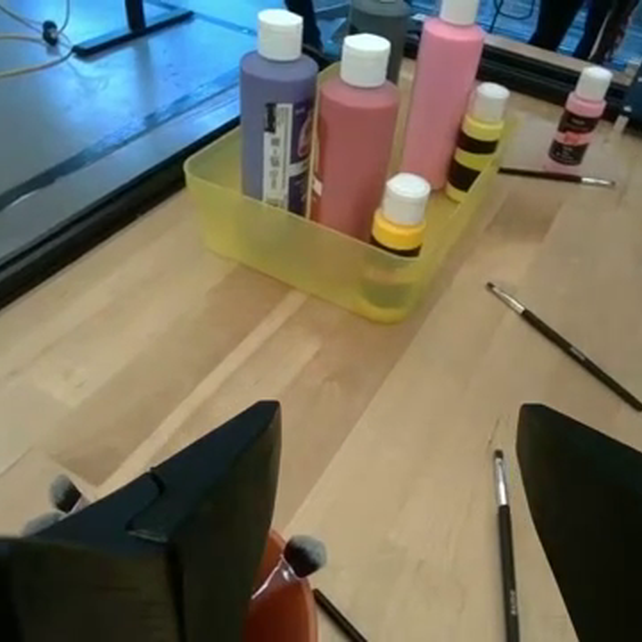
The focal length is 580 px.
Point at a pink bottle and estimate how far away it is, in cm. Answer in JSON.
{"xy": [452, 43], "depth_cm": 43.8}
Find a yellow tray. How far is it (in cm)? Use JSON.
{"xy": [371, 282], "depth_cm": 37.7}
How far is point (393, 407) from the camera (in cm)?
35.6
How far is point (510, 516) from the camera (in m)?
0.31
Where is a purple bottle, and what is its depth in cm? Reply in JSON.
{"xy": [277, 70], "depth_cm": 35.3}
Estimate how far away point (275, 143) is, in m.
0.38
